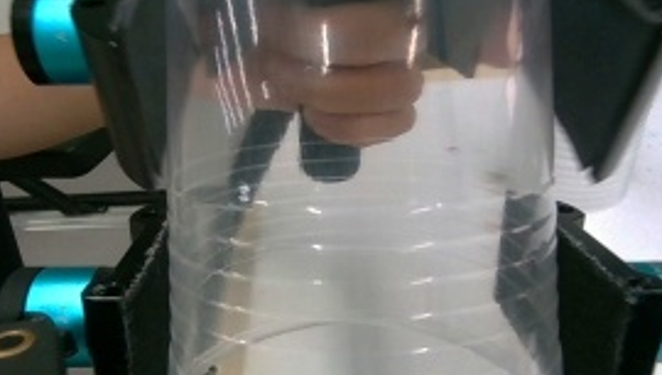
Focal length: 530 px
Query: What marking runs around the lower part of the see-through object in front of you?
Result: It has a series of raised horizontal rings or ridges.
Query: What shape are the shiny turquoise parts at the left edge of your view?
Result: They look like short cylinders.
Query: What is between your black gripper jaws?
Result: A clear plastic cup
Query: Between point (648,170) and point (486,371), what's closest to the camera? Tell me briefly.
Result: Going with point (486,371).
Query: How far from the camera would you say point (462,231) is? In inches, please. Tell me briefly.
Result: I'd say 3.4 inches.
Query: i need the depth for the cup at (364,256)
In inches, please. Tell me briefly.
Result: It's about 3.3 inches away.
